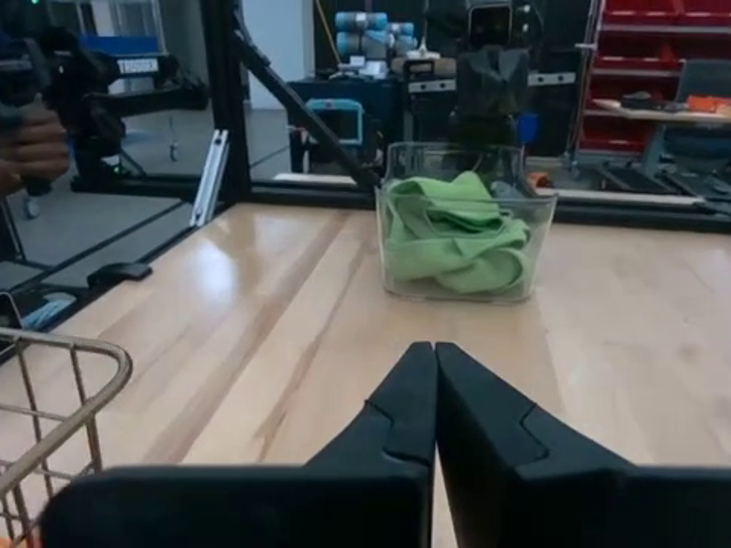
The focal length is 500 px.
is the surface at (89,324) further away than 300 millimeters from cam
Write 1 for yes and 0 for no.
Answer:
1
Next, the distance between the surface at (564,388) and the surface at (89,324).
Answer:
Somewhere around 396 millimeters.
depth of the surface at (326,25)
Answer:
Roughly 3567 millimeters.
Where along the depth axis is the surface at (606,130), counting from the camera?
Answer:
That's 3252 millimeters.
Which one is closer up, the surface at (256,28) or the surface at (430,442)?
Answer:
The surface at (430,442), it seems.
Depth of the surface at (521,108) from the viewer?
Answer:
It's 489 millimeters away.
I need to know if the surface at (564,388) is closer than 620 millimeters to the camera. Write 1 for yes and 0 for no.
Answer:
1
Q: distance between the surface at (606,130) and the surface at (256,28)?
Answer:
Looks like 2756 millimeters.
